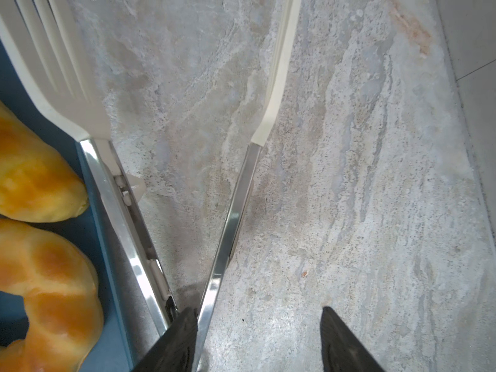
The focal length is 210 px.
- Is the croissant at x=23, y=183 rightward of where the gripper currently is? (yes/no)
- No.
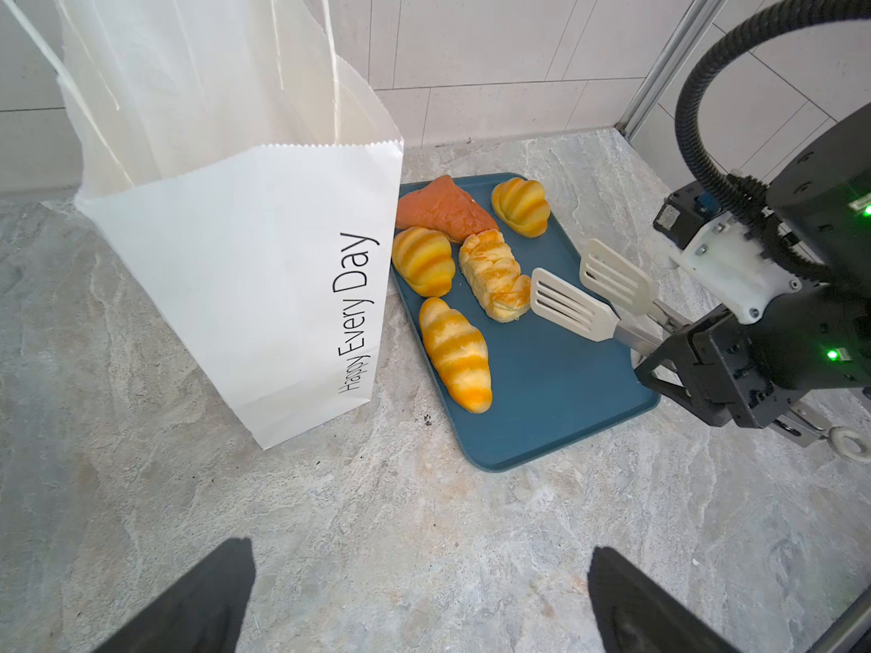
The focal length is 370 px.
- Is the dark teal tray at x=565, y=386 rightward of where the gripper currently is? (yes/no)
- Yes.
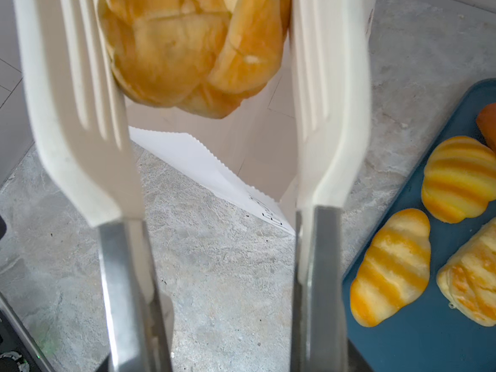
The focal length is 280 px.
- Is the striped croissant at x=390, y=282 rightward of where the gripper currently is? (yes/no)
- Yes.
